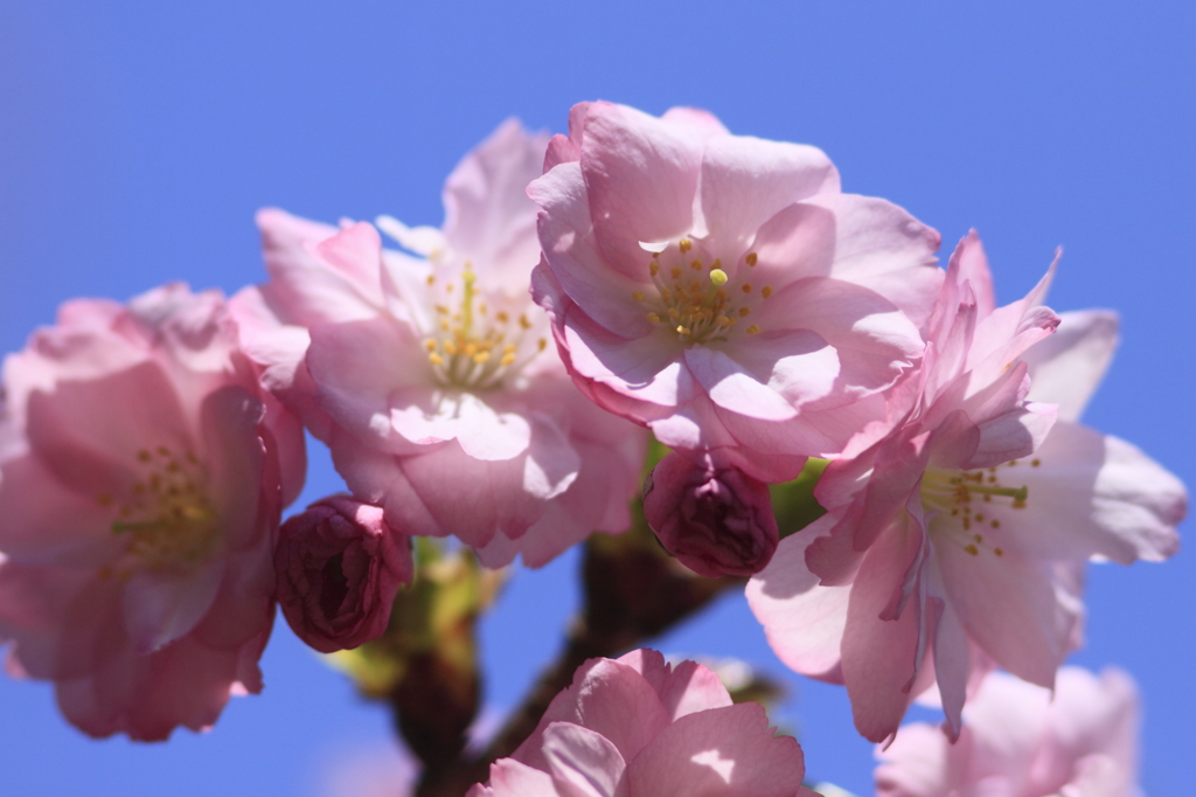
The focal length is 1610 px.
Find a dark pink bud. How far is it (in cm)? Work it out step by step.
Location: (340, 572)
Edge pixels: (329, 652), (349, 497)
Size in the image = sqrt((349 - 329)**2 + (652 - 497)**2) = 156 px
Physical size ~ 1.3 cm
Distance from the camera = focal length * physical size / size in the image = 1610 * 1.3 / 156 = 13.4 cm
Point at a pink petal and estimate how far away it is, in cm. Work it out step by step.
Location: (883, 638)
Edge pixels: (874, 741), (902, 518)
Size in the image = sqrt((902 - 874)**2 + (741 - 518)**2) = 225 px
Physical size ~ 1.9 cm
Distance from the camera = focal length * physical size / size in the image = 1610 * 1.9 / 225 = 13.6 cm
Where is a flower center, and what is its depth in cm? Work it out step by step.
Location: (700, 295)
Edge pixels: (635, 291), (751, 310)
Size in the image = sqrt((751 - 635)**2 + (310 - 291)**2) = 118 px
Physical size ~ 1.1 cm
Distance from the camera = focal length * physical size / size in the image = 1610 * 1.1 / 118 = 15.0 cm
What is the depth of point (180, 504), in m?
0.156
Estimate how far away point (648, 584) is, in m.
0.176
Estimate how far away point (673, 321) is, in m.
0.147
